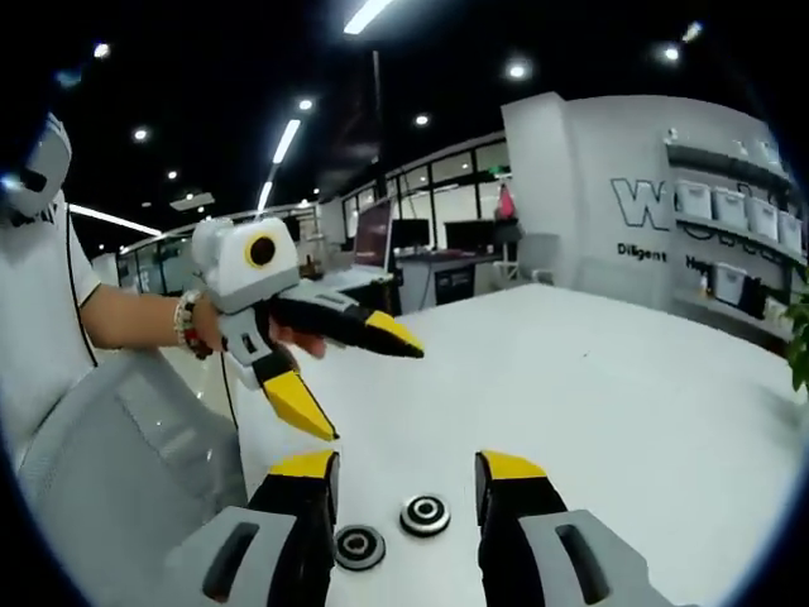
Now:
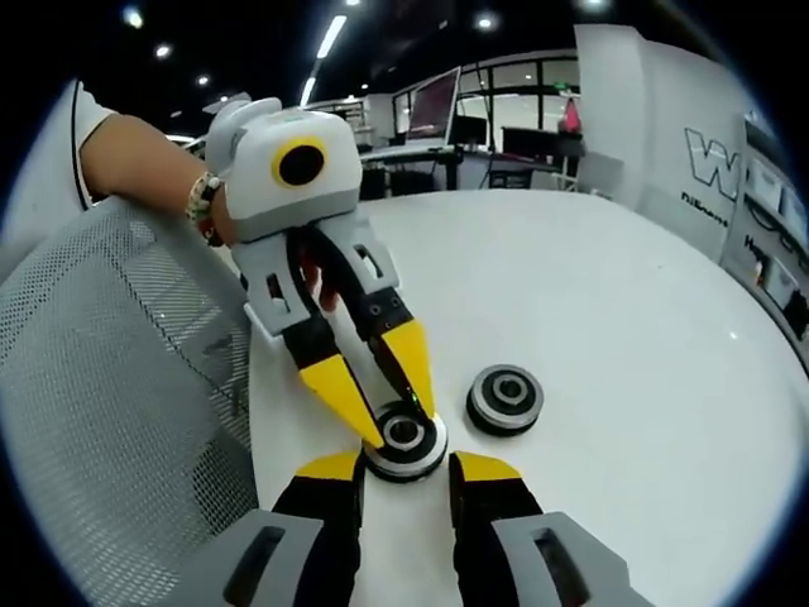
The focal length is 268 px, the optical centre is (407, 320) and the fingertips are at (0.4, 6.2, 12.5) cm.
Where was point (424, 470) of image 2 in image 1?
[373, 562]
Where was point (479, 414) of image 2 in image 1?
[408, 526]
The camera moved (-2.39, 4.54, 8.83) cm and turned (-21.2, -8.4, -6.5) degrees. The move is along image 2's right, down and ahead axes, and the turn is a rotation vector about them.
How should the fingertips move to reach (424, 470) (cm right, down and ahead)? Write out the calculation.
Match in image 1: (373, 562)
Lens distortion: too large to triangulate
Depth ≈ 11.1 cm
Right of the camera ≈ 0.8 cm
Down from the camera ≈ 7.0 cm
From the fingertips = (right, down, depth) − fingertips = (0.8, 7.0, 11.1) − (0.4, 6.2, 12.5) = (0.4, 0.8, -1.4) cm
Between the fingers? yes
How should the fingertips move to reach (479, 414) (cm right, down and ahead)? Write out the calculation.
Match in image 1: (408, 526)
Lens distortion: too large to triangulate
Depth ≈ 13.2 cm
Right of the camera ≈ 3.8 cm
Down from the camera ≈ 4.9 cm
From the fingertips = (right, down, depth) − fingertips = (3.8, 4.9, 13.2) − (0.4, 6.2, 12.5) = (3.4, -1.3, 0.7) cm
Between the fingers? maybe
